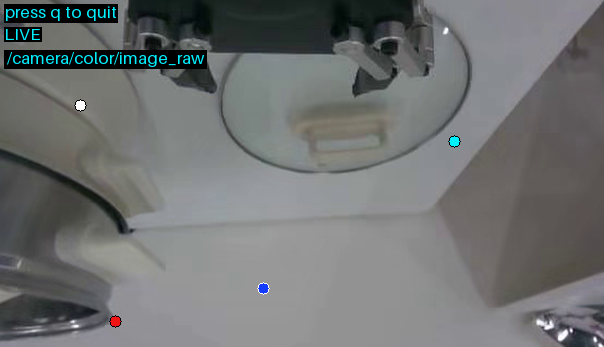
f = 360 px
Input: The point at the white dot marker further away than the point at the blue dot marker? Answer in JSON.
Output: {"estimate": false}
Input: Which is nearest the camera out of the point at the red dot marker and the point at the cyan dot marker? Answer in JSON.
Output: {"estimate": "point at the cyan dot marker"}
